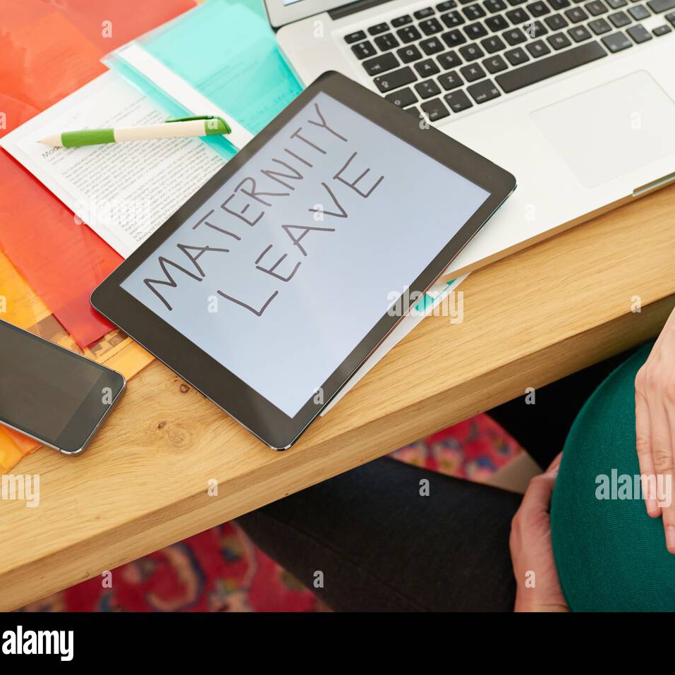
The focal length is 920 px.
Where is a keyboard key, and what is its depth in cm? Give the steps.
Position in the image: (549, 66)
Edges: (498, 84), (602, 48)
Size in the image = √((602 - 498)² + (84 - 48)²) = 110 px
Real size ≈ 8.7 cm
Depth = focal length · real size / size in the image = 920 · 8.7 / 110 = 72.8 cm
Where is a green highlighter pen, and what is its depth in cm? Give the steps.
Position in the image: (140, 133)
Edges: (39, 142), (228, 125)
Size in the image = √((228 - 39)² + (142 - 125)²) = 190 px
Real size ≈ 14.2 cm
Depth = focal length · real size / size in the image = 920 · 14.2 / 190 = 68.8 cm
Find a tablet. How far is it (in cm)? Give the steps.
Position in the image: (303, 256)
Edges: (164, 362), (450, 138)
Size in the image = √((450 - 164)² + (362 - 138)²) = 363 px
Real size ≈ 25.6 cm
Depth = focal length · real size / size in the image = 920 · 25.6 / 363 = 64.9 cm
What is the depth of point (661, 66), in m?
0.73
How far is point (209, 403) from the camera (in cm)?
62.3
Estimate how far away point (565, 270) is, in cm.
67.2
